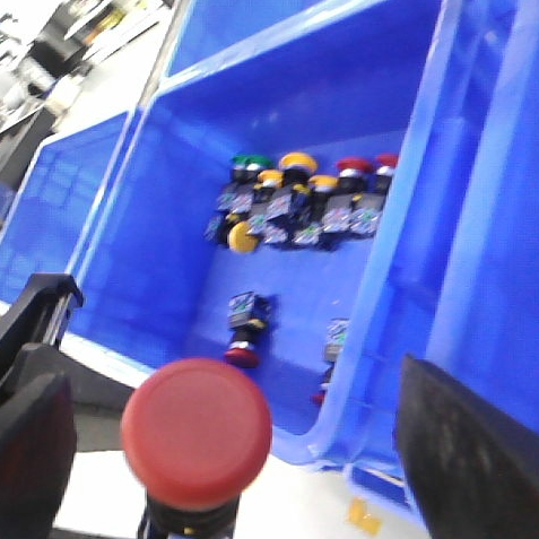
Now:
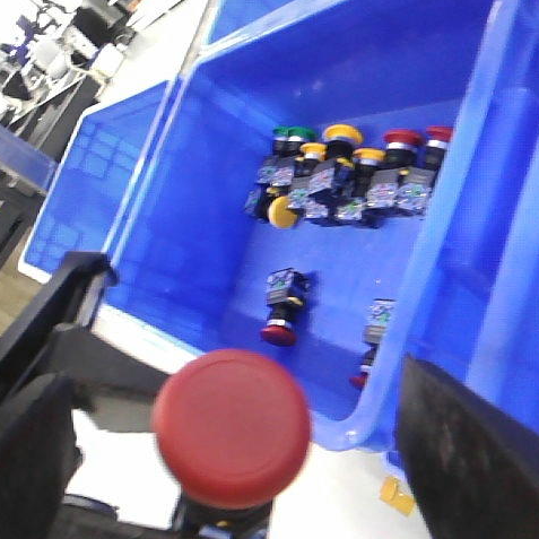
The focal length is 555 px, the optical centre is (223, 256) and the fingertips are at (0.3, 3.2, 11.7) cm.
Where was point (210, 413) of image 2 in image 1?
[179, 416]
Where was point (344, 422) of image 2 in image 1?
[305, 435]
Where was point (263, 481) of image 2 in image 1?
[227, 480]
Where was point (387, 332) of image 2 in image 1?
[343, 348]
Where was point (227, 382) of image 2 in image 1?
[195, 387]
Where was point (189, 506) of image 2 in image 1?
[154, 516]
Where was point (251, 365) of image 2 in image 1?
[215, 373]
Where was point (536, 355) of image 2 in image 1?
[481, 363]
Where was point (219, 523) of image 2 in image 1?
[185, 531]
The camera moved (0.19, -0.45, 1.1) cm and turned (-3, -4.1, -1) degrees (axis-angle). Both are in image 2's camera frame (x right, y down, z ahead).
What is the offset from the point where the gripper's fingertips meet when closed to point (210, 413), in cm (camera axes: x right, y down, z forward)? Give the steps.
In image 1: (179, 416)
Lens distortion: small
Without the rotation = (179, 416) rotated by (3, 4.1, 1) degrees = (217, 384)
Disparity in y = 384 - 413 = -29 px
Pixels from centre = 384 - 256 = 128 px
Depth = (focal length * move down - pixels from centre * move ahead) / disparity = (555 * (-0.45) - 128 * 1.1) / (-29) = (-249.75 - 140.8) / (-29) = -390.55 / (-29) = 13.5 cm
Right of the camera = (x - centre x) * depth / focal length = (210 - 223) * 13.5 / 555 = -0.3 cm
Down from the camera = (y - centre y) * depth / focal length = (413 - 256) * 13.5 / 555 = 3.8 cm
From the fingertips = (right, down, depth) - fingertips = (-0.3, 3.8, 13.5) - (0.3, 3.2, 11.7) = (-0.6, 0.6, 1.8) cm
Would closing now pinch that exact spot? no
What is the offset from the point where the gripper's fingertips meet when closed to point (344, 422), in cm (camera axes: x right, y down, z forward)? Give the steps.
In image 1: (305, 435)
Lens distortion: small, but the point shifts too little to triangulate reliably
Depth ~ 28.4 cm
Right of the camera = (x - centre x) * depth / focal length = (344 - 223) * 28.4 / 555 = 6.2 cm
Down from the camera = (y - centre y) * depth / focal length = (422 - 256) * 28.4 / 555 = 8.5 cm
From the fingertips = (right, down, depth) - fingertips = (6.2, 8.5, 28.4) - (0.3, 3.2, 11.7) = (5.9, 5.3, 16.7) cm
Would closing now pinch that exact spot? no
